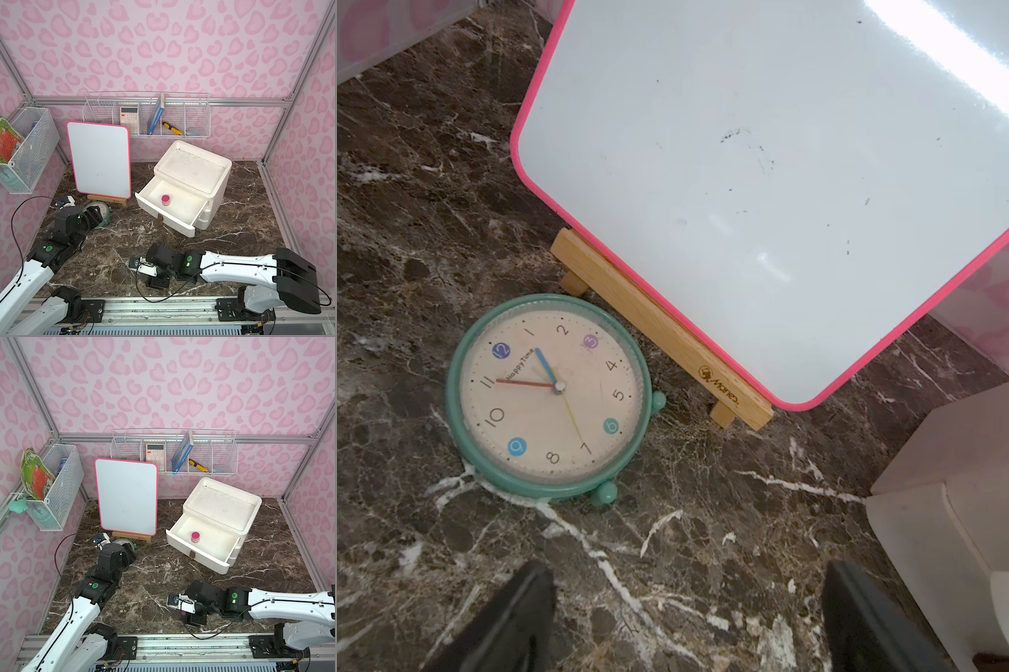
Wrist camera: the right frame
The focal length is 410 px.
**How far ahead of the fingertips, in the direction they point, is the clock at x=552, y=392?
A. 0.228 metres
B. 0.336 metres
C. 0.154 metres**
C. 0.154 metres

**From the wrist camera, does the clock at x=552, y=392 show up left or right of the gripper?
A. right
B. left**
B. left

